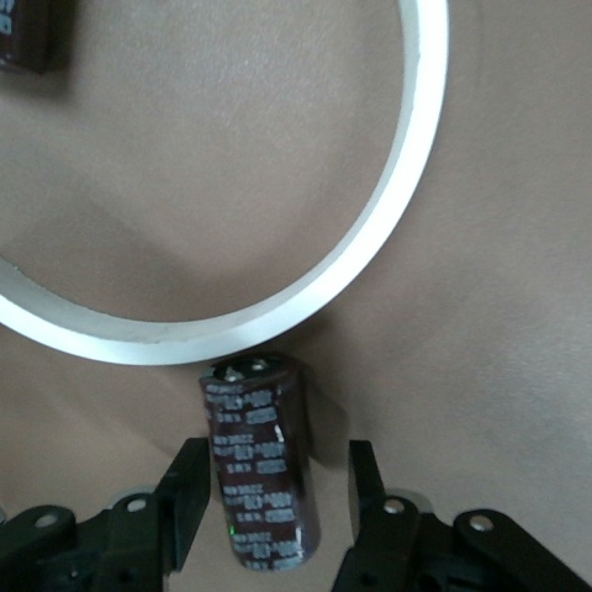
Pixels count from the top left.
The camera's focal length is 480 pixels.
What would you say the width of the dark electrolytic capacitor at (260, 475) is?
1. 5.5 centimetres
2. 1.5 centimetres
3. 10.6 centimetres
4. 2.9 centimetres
4
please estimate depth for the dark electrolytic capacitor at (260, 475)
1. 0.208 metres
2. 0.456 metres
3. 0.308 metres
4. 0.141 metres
4
